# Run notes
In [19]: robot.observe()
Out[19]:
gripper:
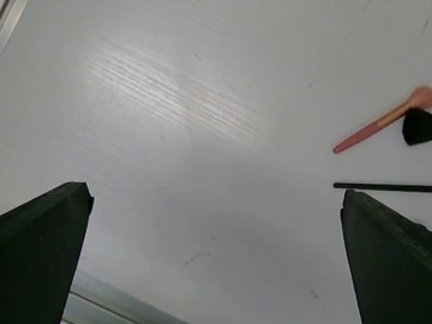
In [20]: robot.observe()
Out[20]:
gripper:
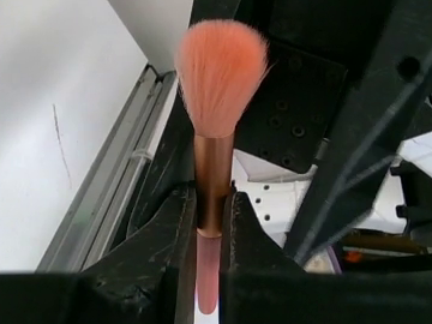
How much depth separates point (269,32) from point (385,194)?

About 31.5 centimeters.

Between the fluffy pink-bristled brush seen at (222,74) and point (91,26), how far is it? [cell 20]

About 58.4 centimeters.

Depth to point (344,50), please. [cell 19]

About 47.4 centimeters.

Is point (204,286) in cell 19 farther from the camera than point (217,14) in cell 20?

Yes.

